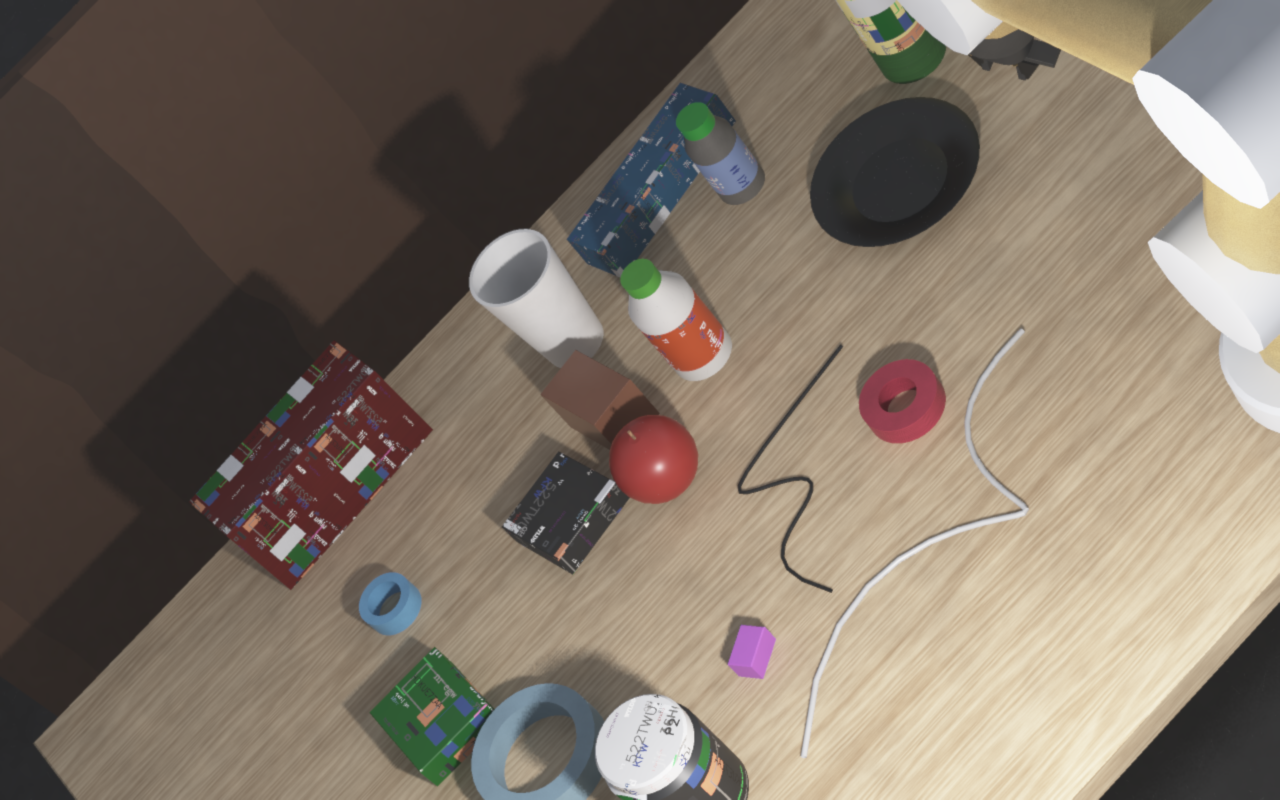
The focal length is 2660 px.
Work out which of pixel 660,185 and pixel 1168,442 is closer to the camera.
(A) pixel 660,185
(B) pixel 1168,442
B
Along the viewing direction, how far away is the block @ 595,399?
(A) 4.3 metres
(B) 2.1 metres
B
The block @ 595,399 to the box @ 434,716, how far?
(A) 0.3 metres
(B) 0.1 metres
A
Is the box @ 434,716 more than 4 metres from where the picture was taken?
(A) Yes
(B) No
B
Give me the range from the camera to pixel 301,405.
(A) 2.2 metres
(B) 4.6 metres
A
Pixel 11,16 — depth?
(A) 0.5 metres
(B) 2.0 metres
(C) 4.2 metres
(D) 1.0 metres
C
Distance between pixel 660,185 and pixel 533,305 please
0.2 metres
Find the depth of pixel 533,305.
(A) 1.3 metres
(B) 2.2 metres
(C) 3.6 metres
B
